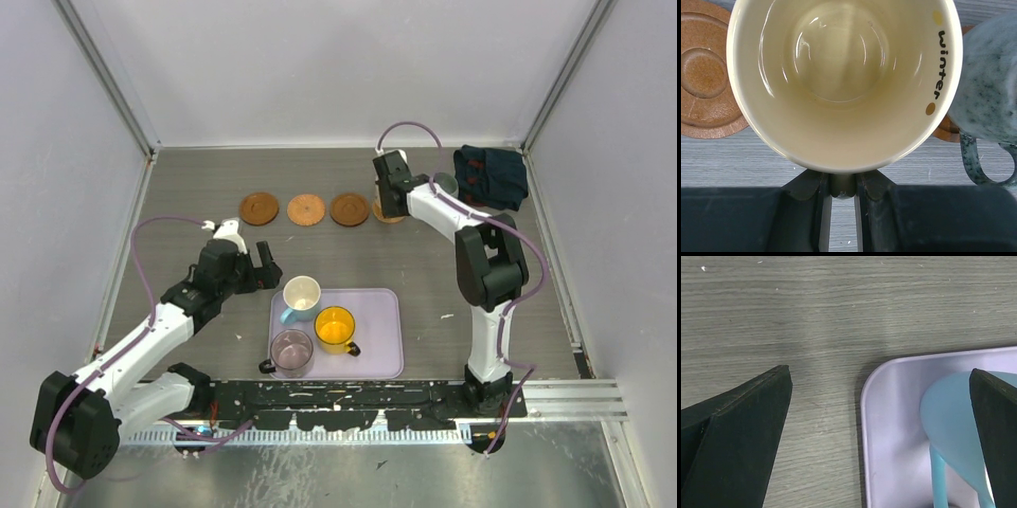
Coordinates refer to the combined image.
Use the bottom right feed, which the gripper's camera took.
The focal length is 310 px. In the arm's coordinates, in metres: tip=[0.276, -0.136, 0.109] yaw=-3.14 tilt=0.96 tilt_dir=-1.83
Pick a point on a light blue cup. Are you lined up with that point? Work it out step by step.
Light blue cup: pixel (962, 415)
Going straight down, the gripper lands at: (839, 363)
Error right in the image ≈ 0.063 m
Error up in the image ≈ -0.029 m
Image right, in the arm's axes = (cos(yaw), sin(yaw)) = (cos(-3.14), sin(-3.14)) = (-1.000, -0.002)
Image up, in the arm's axes = (-sin(yaw), cos(yaw)) = (0.002, -1.000)
Move = error right * image right + error up * image up = 0.063 * (-1.000, -0.002) + (-0.029) * (0.002, -1.000) = (-0.063, 0.029) m
New position = tip + move = (0.276, -0.136) + (-0.063, 0.029) = (0.213, -0.107) m
Distance to move = sqrt((-0.063)^2 + 0.029^2) = 0.069 m
Lined up (within 0.02 m)? 0.069 >= 0.02, so no
